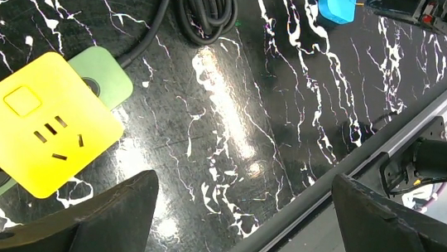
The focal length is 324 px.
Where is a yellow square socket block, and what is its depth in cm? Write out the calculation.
Location: (45, 131)
Opposite edges: (4, 80), (79, 171)
Apparent size = √((79 − 4)² + (171 − 80)²) = 118 px
Real size ≈ 5.8 cm
Depth = focal length × real size ÷ apparent size = 324 × 5.8 ÷ 118 = 15.9 cm
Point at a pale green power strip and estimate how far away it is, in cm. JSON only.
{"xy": [103, 77], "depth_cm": 24.1}
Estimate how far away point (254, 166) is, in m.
0.363
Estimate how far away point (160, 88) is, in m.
0.296
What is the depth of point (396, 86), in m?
0.514
